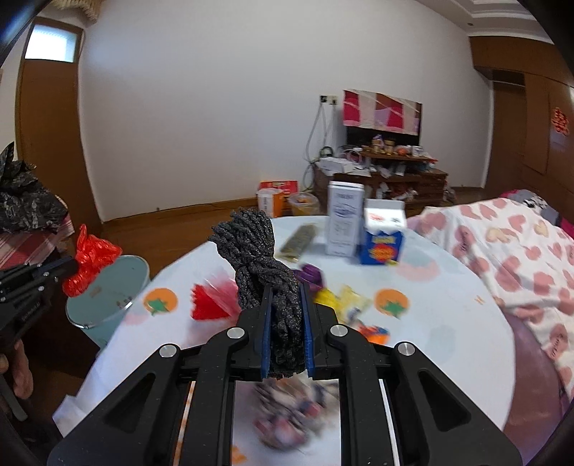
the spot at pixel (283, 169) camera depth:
2.10 m.
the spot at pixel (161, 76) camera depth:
1.41 m.
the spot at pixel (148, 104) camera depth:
1.51 m.
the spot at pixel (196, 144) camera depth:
1.82 m.
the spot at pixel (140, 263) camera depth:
0.42 m.
